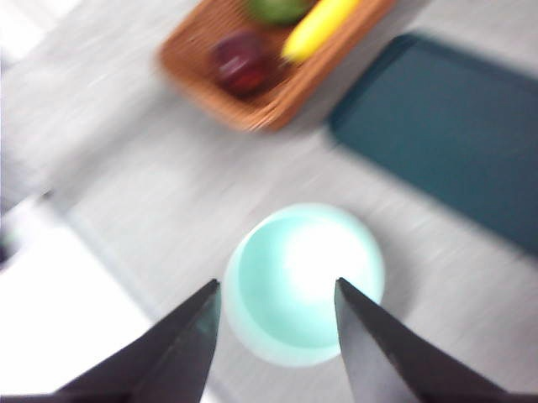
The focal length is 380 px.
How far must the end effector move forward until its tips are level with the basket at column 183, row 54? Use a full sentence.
The along-axis distance from the fingertips to the basket at column 183, row 54 works out to 0.377 m.

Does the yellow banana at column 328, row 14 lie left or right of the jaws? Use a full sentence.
With the gripper as reference, the yellow banana at column 328, row 14 sits to the right.

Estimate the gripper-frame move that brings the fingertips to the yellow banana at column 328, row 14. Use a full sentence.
In the end effector's frame, the offset from the fingertips to the yellow banana at column 328, row 14 is 0.054 m right, 0.109 m up and 0.331 m forward.

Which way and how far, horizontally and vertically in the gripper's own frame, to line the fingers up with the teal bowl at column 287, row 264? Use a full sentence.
Aligning the claw with the teal bowl at column 287, row 264 in the gripper's frame takes 0.010 m right and 0.115 m down.

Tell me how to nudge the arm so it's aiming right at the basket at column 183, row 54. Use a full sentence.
To aim the arm at the basket at column 183, row 54, jog it 0.109 m left and 0.070 m up.

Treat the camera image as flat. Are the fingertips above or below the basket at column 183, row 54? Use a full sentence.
The fingertips appear below the basket at column 183, row 54 in the camera image.

